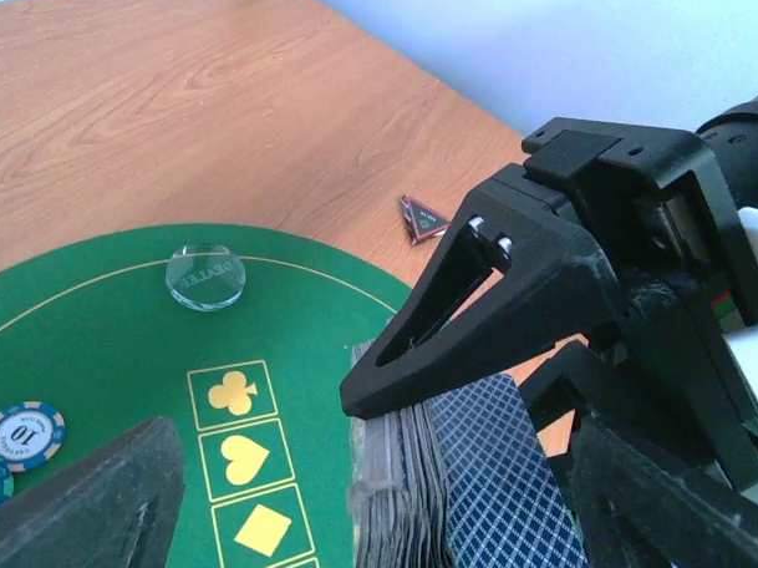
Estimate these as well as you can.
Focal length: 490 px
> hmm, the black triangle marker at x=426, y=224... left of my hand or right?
right
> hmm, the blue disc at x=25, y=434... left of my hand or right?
left
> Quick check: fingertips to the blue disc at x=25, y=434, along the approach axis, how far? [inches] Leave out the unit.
5.5
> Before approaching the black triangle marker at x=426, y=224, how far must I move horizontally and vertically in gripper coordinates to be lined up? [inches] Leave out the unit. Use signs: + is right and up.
[2.2, -4.0]
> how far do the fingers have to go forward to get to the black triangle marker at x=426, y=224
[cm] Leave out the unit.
42.1
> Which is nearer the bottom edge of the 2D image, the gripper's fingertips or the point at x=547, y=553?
the point at x=547, y=553
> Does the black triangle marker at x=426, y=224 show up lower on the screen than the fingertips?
no
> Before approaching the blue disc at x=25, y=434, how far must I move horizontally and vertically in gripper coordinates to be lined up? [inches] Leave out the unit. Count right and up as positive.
[-7.9, -5.1]
